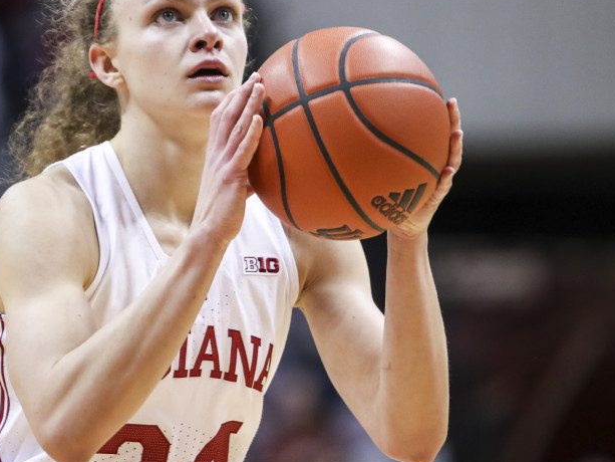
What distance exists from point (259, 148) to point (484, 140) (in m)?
21.6

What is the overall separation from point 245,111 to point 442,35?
70.5 ft

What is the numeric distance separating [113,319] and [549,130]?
21.3 meters

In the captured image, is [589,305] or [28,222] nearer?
[28,222]

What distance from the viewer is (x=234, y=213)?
17.5ft

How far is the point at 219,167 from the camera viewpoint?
5413 mm

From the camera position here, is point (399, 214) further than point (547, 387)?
No

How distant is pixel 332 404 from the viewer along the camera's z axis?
24174 millimetres

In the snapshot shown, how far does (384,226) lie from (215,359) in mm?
498

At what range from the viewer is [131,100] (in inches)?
248

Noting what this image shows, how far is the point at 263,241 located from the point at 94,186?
1.53 feet

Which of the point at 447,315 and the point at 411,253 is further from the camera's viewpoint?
the point at 447,315

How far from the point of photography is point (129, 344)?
17.0 feet

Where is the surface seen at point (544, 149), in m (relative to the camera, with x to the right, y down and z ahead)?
(2.17, -0.75, 27.39)

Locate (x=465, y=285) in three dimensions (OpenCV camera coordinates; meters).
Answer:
(1.87, 0.65, 35.54)

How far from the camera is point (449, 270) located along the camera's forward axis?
35.4 metres

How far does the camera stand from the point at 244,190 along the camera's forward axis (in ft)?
17.6

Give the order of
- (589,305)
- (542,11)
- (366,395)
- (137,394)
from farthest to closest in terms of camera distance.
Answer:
(589,305) > (542,11) > (366,395) > (137,394)

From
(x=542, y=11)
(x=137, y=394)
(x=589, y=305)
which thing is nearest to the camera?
(x=137, y=394)

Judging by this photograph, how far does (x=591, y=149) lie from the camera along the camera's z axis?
2741 centimetres

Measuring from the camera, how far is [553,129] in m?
26.3

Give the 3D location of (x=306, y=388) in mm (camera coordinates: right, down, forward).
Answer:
(-7, 1117, 21328)

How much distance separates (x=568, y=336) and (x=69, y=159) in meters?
24.5
